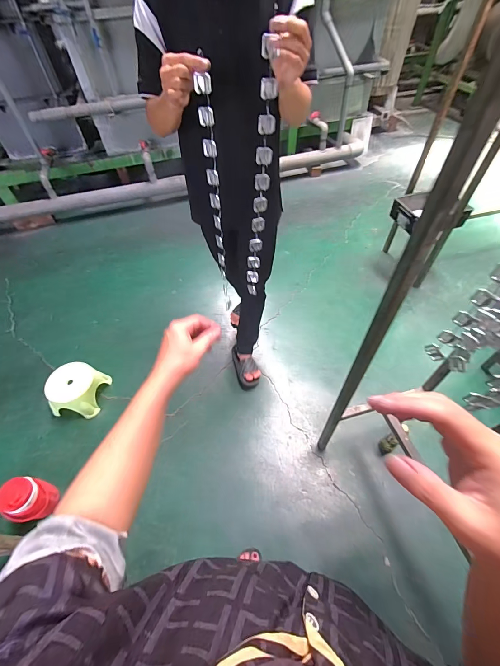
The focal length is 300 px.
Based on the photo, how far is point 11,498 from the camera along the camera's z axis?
1.039 metres

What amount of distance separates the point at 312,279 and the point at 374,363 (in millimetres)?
715

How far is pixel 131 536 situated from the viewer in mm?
1129

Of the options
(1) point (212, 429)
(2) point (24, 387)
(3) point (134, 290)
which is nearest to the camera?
(1) point (212, 429)

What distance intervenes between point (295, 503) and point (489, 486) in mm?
1186

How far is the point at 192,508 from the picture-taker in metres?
1.241

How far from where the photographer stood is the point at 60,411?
1462mm

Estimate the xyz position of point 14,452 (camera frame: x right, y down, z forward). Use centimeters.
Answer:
(-113.7, 58.0, 143.2)

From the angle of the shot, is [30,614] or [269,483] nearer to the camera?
[30,614]

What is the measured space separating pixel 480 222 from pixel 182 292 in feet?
6.611

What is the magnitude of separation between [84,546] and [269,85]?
2.539ft

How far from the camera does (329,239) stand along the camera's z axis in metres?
2.305

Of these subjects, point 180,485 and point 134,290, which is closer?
point 180,485

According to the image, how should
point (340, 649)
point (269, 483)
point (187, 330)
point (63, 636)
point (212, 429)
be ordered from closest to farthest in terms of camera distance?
1. point (63, 636)
2. point (340, 649)
3. point (187, 330)
4. point (269, 483)
5. point (212, 429)

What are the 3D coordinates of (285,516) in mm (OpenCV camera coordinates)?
(143, 734, 1184)

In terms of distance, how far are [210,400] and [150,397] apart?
1.117 metres

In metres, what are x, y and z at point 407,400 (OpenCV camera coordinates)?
(0.111, 0.048, 0.210)

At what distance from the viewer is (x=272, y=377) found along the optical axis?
5.104 feet

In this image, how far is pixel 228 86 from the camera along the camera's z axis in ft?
2.768

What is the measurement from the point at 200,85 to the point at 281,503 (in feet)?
4.488

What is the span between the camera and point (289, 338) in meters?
1.763

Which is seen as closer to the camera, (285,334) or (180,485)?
(180,485)

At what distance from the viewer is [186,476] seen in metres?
1.307
